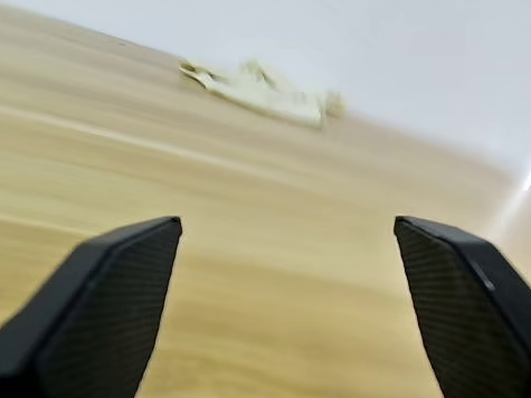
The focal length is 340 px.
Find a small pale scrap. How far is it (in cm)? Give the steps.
Pixel: (254, 86)
Edge pixels: (196, 62), (330, 115)
Size in pixels = √((330 − 196)² + (115 − 62)²) = 144 px
Real size ≈ 24.8 cm
Depth = focal length × real size ÷ size in pixels = 340 × 24.8 ÷ 144 = 58.6 cm
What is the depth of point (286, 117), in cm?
51.2
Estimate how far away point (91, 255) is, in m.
0.065
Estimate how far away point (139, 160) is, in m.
0.250
